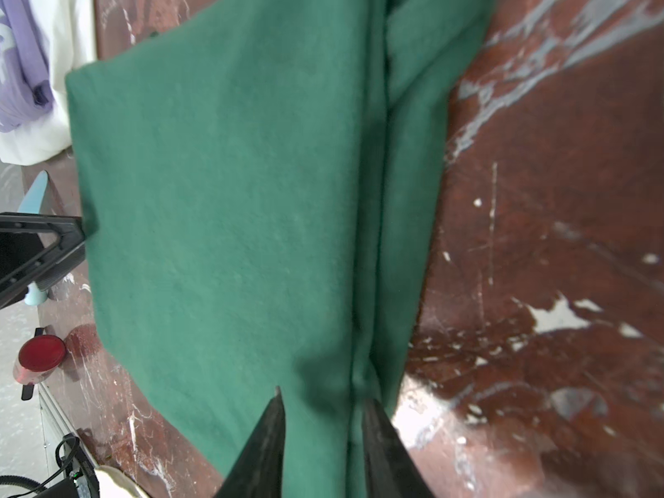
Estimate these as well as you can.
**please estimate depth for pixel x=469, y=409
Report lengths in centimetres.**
9.8 cm

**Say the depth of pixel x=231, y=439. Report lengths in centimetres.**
13.8 cm

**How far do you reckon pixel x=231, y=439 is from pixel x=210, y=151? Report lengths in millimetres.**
129 mm

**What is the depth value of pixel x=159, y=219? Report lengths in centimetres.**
14.2 cm

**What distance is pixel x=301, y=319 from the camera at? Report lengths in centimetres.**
10.5 cm

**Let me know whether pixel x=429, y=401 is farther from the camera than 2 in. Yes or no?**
yes

